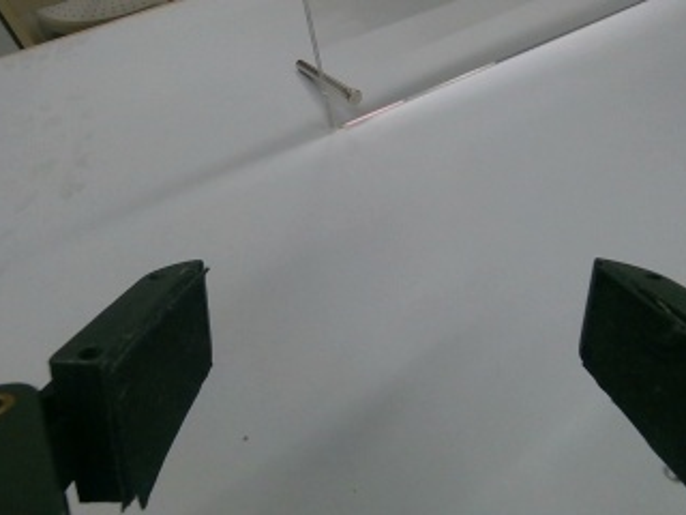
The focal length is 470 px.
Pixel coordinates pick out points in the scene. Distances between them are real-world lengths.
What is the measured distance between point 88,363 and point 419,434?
0.362 ft

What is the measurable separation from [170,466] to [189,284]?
90 millimetres

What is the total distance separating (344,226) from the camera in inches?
8.06

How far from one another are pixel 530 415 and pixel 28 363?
7.15 inches

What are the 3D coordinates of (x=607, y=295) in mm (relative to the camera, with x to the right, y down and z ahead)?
(50, 7, 87)

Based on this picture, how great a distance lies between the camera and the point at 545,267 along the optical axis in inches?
7.14

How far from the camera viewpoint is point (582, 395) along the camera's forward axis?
0.489 ft

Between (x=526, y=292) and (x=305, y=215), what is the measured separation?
99 millimetres

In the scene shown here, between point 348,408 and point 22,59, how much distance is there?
0.35m

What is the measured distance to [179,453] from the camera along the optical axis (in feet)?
0.49

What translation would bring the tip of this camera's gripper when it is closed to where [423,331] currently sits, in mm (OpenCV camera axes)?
(19, 19, 55)

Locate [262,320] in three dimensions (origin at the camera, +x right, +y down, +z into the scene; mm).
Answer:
(-31, 24, 178)

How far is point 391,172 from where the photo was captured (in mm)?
223

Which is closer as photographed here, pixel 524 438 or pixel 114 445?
pixel 114 445

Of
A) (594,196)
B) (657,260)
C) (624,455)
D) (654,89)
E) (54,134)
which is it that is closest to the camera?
(624,455)

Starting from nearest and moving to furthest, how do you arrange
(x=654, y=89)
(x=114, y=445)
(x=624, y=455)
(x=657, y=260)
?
(x=114, y=445), (x=624, y=455), (x=657, y=260), (x=654, y=89)

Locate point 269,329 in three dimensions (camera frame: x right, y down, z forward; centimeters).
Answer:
(-2.8, 2.7, 17.6)

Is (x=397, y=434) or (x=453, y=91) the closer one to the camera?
(x=397, y=434)

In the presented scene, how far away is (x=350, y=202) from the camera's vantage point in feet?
0.70

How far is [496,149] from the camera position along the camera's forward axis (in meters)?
0.23

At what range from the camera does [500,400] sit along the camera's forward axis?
0.15 metres

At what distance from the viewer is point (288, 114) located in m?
0.26

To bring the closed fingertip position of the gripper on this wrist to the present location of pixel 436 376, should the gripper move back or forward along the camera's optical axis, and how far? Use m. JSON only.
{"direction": "forward", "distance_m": 0.045}

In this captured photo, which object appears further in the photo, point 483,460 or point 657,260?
point 657,260

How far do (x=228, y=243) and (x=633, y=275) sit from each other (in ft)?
0.52

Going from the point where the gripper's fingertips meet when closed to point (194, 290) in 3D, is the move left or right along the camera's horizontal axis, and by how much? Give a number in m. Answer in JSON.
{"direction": "left", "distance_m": 0.039}

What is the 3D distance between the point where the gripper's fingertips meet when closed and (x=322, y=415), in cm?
6.2
